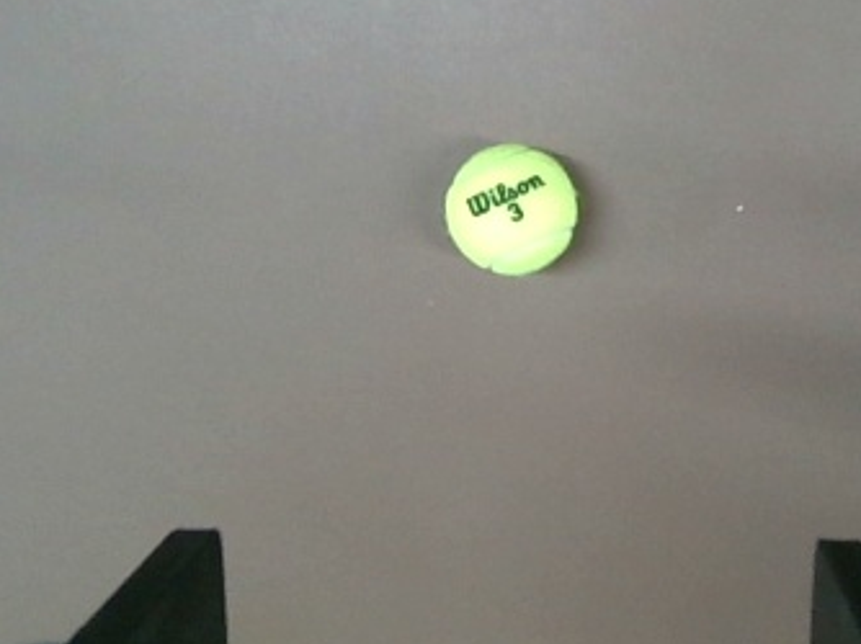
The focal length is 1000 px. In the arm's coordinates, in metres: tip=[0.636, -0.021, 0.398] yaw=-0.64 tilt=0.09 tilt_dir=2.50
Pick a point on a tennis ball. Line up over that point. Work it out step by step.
Tennis ball: pixel (511, 209)
Going straight down, the gripper lands at: (629, 264)
Gap right in the picture ≈ -0.055 m
Gap up in the picture ≈ 0.036 m
Picture right, in the arm's axes = (cos(yaw), sin(yaw)) = (cos(-0.64), sin(-0.64)) = (0.802, -0.597)
Picture up, in the arm's axes = (-sin(yaw), cos(yaw)) = (0.597, 0.802)
Move = gap right × picture right + gap up × picture up = -0.055 × (0.802, -0.597) + 0.036 × (0.597, 0.802) = (-0.023, 0.062) m
New position = tip + move = (0.636, -0.021) + (-0.023, 0.062) = (0.613, 0.041) m
Length of the move = √((-0.023)² + 0.062²) = 0.066 m
Lined up already (within 0.02 m)? 0.066 ≥ 0.02, so no
